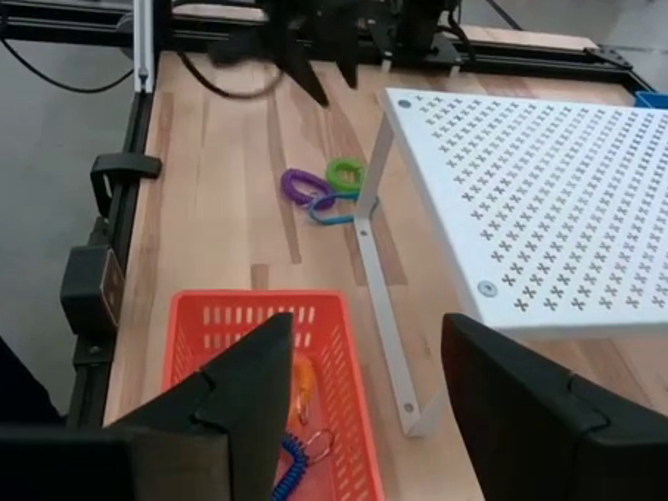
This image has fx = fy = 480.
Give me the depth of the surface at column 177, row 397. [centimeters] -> Around 6.6 centimeters
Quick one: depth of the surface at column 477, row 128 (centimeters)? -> Around 34.7 centimeters
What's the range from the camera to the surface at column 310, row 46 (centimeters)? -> Around 65.4 centimeters
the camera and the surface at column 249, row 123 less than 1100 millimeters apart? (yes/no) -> Yes
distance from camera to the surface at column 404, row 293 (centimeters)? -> Around 41.0 centimeters
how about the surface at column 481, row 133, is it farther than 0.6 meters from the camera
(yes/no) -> No
